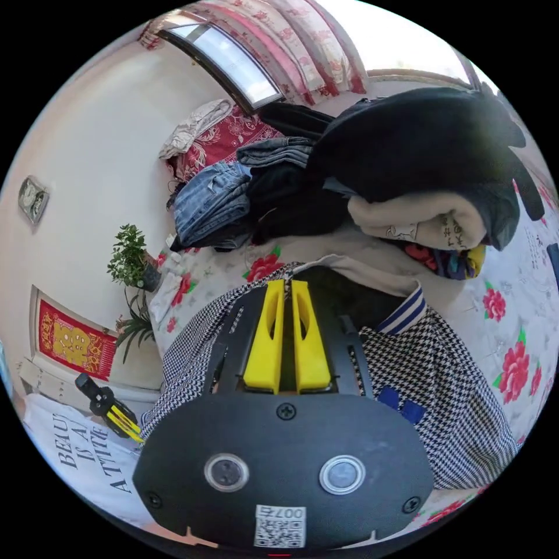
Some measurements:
Estimate depth: pixel (294,143). Roughly is fine. Reply in plain English.
About 254 mm.

Estimate depth: pixel (258,187). Roughly is fine. Reply in plain English.
About 318 mm.

Estimate depth: pixel (291,233). Roughly is fine. Reply in plain English.
About 426 mm.

Estimate depth: pixel (335,221). Roughly is fine. Reply in plain English.
About 345 mm.

